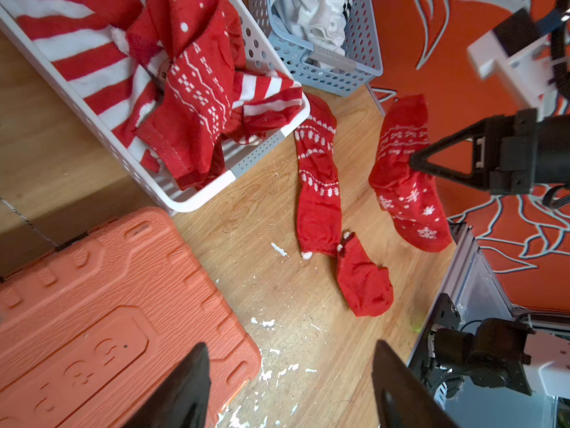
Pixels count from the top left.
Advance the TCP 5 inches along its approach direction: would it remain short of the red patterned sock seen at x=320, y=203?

Yes.

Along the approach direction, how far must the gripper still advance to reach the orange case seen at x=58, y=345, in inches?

2.2 inches.

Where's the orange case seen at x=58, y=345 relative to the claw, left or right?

Left.

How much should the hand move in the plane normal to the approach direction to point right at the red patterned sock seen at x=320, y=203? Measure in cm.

Right by 5.0 centimetres, down by 7.5 centimetres.

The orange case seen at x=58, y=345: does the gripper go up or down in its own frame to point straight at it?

Down.

